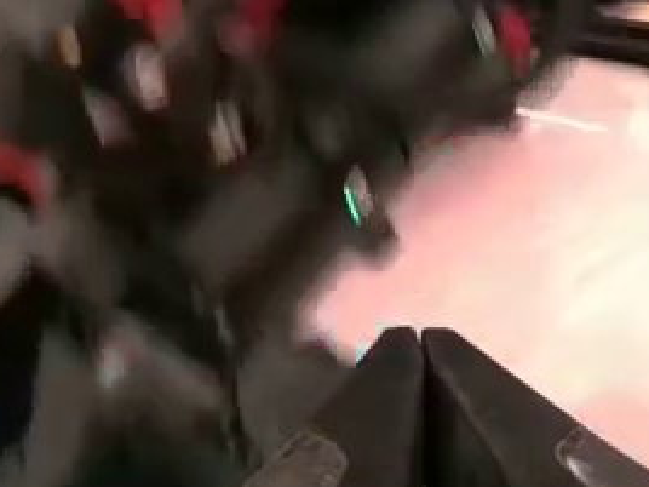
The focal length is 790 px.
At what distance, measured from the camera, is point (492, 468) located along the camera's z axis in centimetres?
6.9

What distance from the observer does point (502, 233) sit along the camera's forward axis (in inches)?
18.58

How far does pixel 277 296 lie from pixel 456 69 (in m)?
0.066

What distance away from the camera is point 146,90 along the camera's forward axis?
0.463 feet

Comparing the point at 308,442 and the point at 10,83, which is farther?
the point at 10,83

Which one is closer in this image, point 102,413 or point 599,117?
point 102,413

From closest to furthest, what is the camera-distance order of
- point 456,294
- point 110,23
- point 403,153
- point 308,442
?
point 308,442 < point 110,23 < point 403,153 < point 456,294

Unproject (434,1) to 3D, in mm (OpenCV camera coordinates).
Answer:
(25, -55, 176)

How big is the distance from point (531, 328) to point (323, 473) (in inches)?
13.48

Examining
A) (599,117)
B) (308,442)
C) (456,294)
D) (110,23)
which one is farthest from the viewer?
(599,117)

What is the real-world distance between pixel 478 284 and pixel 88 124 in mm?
315

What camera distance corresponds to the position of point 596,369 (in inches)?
14.13

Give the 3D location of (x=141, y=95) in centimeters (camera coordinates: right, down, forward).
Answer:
(-3.3, -2.7, 14.2)

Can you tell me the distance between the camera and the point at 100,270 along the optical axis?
0.534 feet

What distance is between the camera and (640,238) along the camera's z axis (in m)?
0.445

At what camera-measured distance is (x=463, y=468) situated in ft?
0.262

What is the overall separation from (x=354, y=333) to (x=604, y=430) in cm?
13.3

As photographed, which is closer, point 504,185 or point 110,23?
point 110,23

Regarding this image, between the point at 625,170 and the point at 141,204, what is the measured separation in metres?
0.428

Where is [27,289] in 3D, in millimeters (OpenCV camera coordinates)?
(-65, 10, 174)

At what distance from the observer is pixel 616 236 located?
1.479 feet

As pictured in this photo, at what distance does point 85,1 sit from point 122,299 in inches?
2.36

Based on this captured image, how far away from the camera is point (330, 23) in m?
0.171
